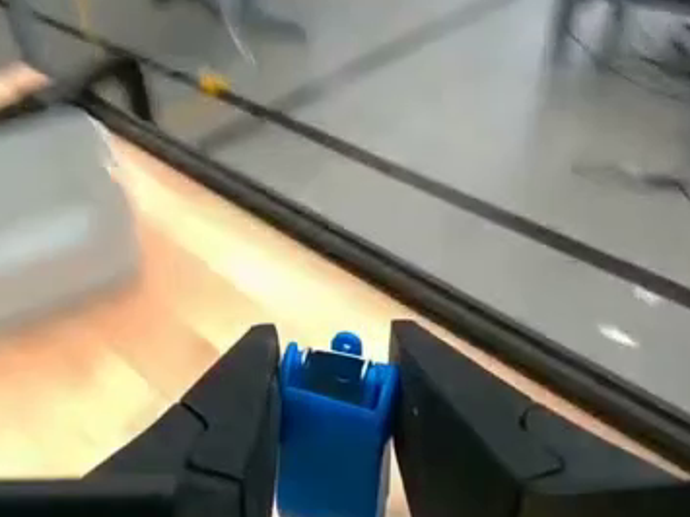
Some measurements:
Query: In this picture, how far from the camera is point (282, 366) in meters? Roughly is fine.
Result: 0.1 m.
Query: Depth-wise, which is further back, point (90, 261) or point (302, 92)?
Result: Point (302, 92).
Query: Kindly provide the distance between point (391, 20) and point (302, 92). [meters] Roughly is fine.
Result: 0.8 m.
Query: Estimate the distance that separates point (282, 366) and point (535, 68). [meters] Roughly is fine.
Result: 2.7 m.
